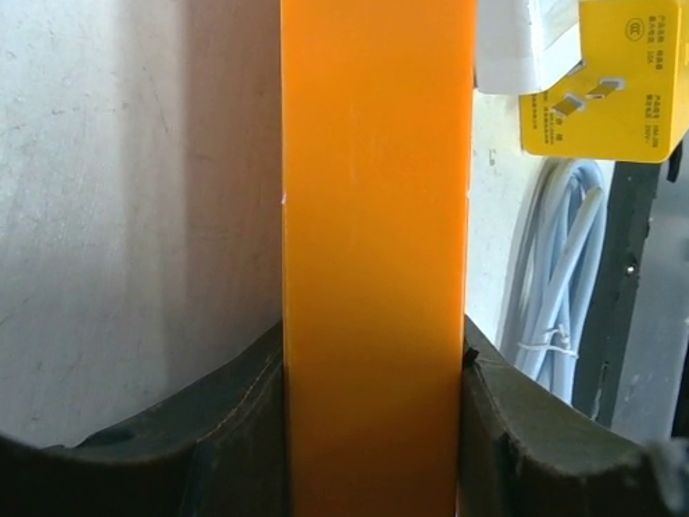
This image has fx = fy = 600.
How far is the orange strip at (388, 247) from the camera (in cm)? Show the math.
True span: about 3.0 cm
Endpoints: (284, 247), (466, 247)
Span in the image = 466 - 284 = 182 px
Depth = focal length * true span / span in the image = 600 * 3.0 / 182 = 9.9 cm
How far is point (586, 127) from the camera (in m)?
0.234
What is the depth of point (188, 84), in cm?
11.4
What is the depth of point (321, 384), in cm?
10.4
